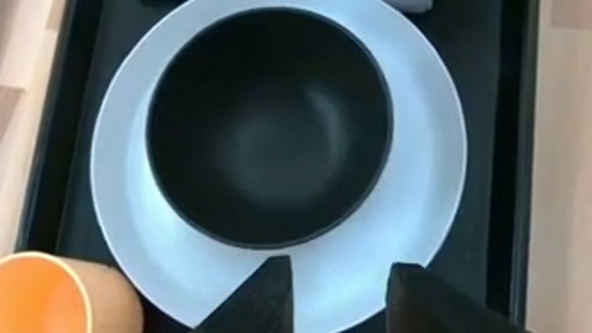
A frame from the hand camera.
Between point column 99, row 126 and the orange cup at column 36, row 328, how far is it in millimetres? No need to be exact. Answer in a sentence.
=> The segment joining the orange cup at column 36, row 328 and point column 99, row 126 has a length of 147 mm.
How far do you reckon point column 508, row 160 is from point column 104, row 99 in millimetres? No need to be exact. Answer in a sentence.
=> A straight line from point column 508, row 160 to point column 104, row 99 would be 293 mm long.
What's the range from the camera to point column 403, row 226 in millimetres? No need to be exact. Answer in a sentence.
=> From the lens, point column 403, row 226 is about 395 mm away.
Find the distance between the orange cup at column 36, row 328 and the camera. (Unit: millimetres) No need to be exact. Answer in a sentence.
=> The orange cup at column 36, row 328 is at a depth of 378 mm.
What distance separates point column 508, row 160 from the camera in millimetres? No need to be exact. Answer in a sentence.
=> From where the picture was taken, point column 508, row 160 is about 398 mm away.
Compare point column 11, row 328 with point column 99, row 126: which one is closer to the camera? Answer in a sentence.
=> The nearer to the camera, of point column 11, row 328 and point column 99, row 126, is point column 11, row 328.
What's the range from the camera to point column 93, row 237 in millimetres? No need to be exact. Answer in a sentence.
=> The estimated depth of point column 93, row 237 from the camera is 429 mm.
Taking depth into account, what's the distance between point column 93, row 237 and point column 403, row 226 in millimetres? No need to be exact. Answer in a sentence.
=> The actual distance between point column 93, row 237 and point column 403, row 226 is close to 227 mm.
